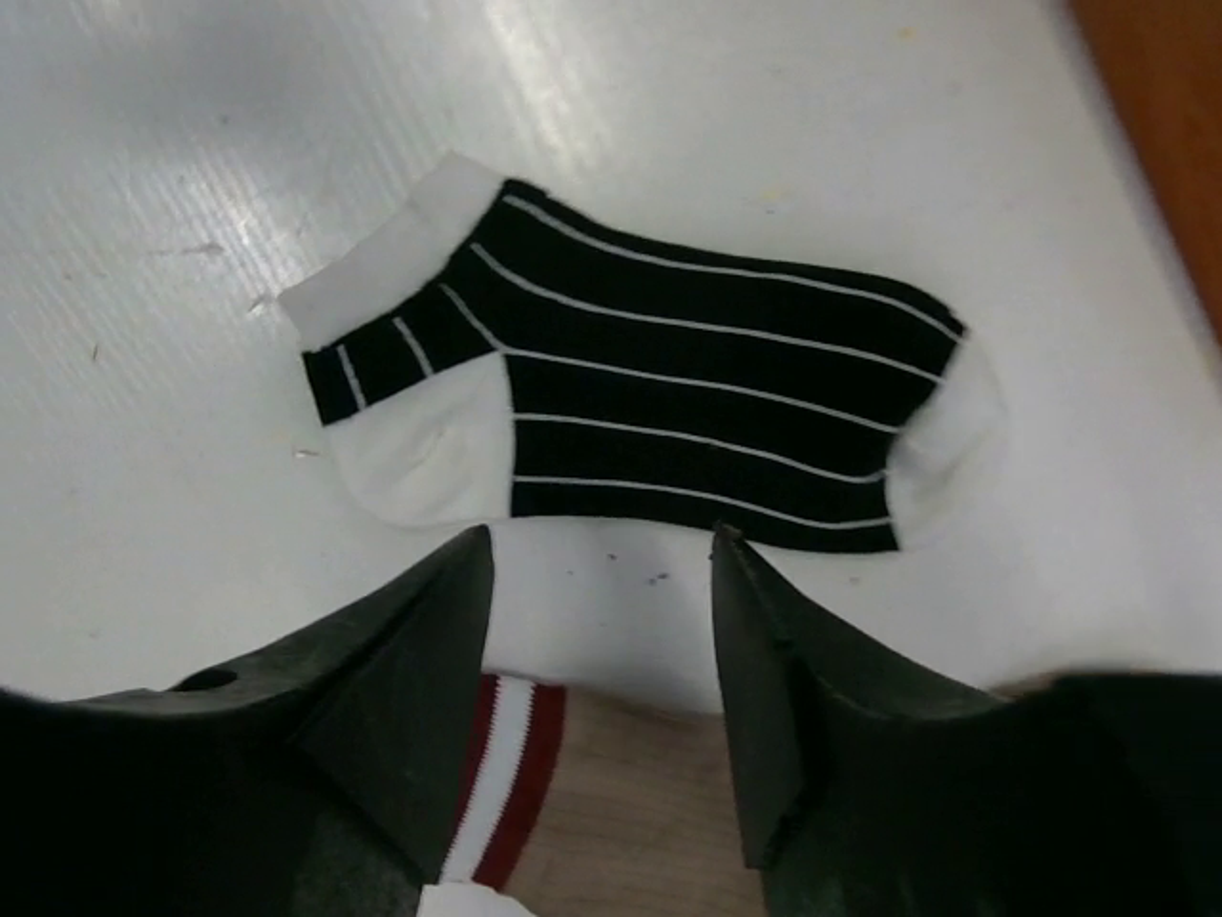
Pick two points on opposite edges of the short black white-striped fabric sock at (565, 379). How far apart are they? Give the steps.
True size ≈ 19.7 cm
Edges: (281, 298), (927, 482)
Size in the image = √((927 - 281)² + (482 - 298)²) = 672 px
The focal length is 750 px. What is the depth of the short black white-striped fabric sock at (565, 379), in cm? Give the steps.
Depth = focal length · true size / size in the image = 750 · 19.7 / 672 = 22.0 cm
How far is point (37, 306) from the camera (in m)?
0.194
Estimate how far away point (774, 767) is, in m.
0.083
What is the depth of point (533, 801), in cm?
23.1
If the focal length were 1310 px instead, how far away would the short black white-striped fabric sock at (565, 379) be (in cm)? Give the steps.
Depth = focal length · true size / size in the image = 1310 · 19.7 / 672 = 38.4 cm
